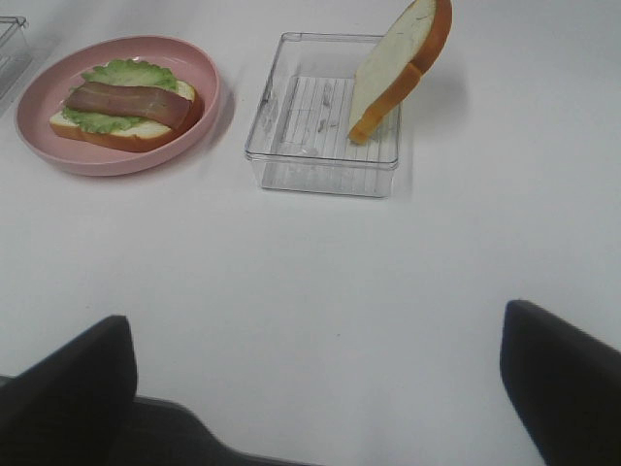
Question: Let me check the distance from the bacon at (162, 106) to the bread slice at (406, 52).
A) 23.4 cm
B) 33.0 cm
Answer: A

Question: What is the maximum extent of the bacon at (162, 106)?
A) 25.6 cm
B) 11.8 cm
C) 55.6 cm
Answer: B

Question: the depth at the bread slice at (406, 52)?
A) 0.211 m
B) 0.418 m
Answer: B

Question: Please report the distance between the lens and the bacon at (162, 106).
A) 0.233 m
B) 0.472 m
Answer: B

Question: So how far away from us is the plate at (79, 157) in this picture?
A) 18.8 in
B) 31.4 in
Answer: A

